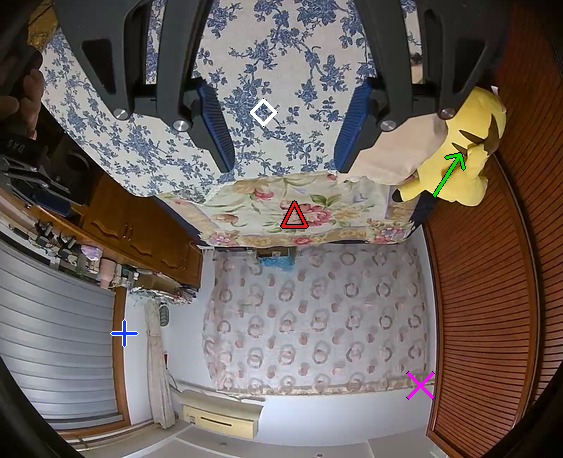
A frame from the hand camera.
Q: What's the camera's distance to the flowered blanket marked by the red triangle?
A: ~1.16 m
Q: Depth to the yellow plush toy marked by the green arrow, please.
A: ~0.41 m
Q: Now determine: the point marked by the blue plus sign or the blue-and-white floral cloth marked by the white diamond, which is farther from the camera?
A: the point marked by the blue plus sign
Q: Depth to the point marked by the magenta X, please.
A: ~1.34 m
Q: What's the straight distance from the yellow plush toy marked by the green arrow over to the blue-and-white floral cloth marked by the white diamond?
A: ~0.51 m
